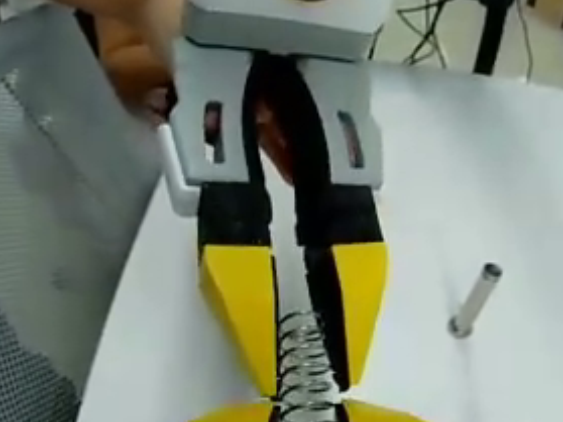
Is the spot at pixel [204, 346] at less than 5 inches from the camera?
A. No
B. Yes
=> A
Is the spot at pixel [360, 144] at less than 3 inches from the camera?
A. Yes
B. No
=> B
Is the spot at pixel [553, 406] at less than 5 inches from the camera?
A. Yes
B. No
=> B
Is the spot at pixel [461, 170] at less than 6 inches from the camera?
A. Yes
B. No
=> B
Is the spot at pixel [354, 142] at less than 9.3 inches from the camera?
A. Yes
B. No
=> A
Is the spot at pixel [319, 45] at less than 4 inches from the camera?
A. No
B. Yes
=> A
